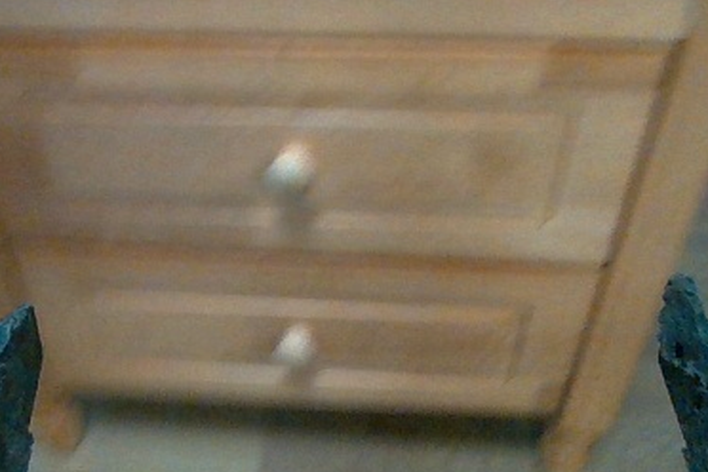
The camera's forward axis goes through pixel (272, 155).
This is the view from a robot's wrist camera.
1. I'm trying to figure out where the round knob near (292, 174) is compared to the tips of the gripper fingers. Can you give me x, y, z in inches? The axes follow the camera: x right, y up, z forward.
(0.1, 0.5, 12.2)
